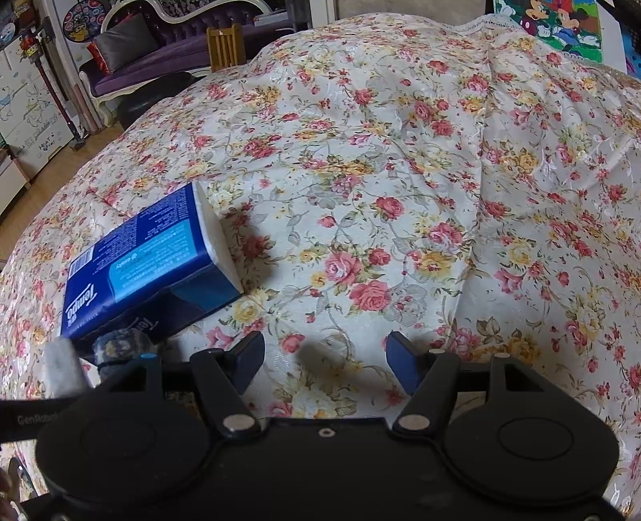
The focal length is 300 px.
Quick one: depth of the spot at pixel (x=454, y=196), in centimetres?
24.6 cm
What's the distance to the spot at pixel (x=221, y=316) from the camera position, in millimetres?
207 mm
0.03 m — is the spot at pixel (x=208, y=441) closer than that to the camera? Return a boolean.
false
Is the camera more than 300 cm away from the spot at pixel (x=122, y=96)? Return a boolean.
false
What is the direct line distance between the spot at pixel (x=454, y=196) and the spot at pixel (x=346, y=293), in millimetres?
136 mm
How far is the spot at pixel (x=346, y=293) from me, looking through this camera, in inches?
7.9 in
